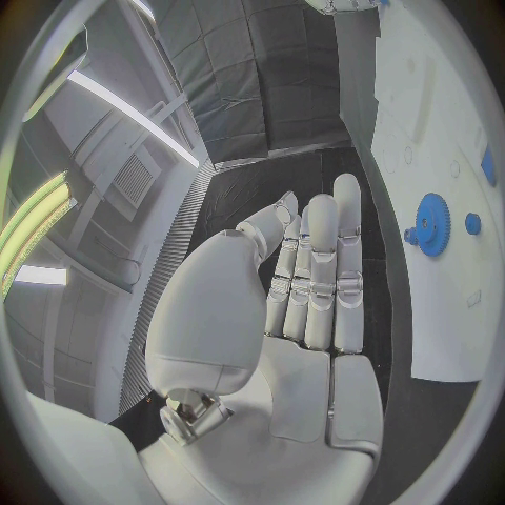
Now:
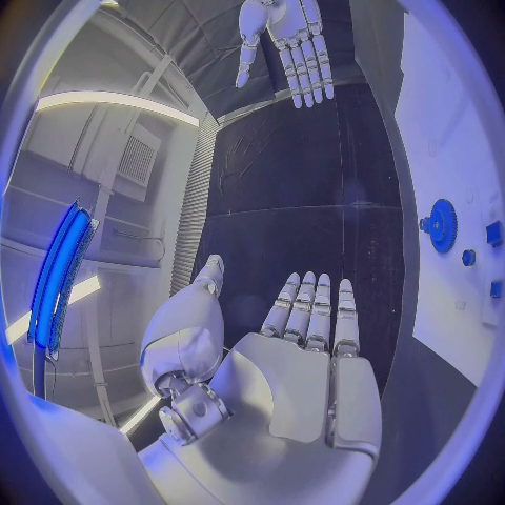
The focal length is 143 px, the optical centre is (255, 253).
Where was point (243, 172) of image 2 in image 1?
[229, 216]
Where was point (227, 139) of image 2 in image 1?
[221, 184]
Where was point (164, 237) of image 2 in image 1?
[142, 263]
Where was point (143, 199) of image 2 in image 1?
[131, 219]
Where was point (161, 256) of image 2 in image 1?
[135, 281]
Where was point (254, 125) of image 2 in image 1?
[246, 176]
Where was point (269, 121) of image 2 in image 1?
[260, 174]
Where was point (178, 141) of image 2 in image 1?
[176, 177]
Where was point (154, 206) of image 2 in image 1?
[139, 230]
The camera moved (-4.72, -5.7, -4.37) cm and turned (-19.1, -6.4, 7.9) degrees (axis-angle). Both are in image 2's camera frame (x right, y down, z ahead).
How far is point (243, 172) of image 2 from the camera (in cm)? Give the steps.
Same point in image 1: (229, 216)
Lens distortion: too large to triangulate
Depth ≈ 98.2 cm
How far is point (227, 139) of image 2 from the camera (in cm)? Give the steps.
Same point in image 1: (221, 184)
Lens distortion: too large to triangulate
Depth ≈ 113.1 cm
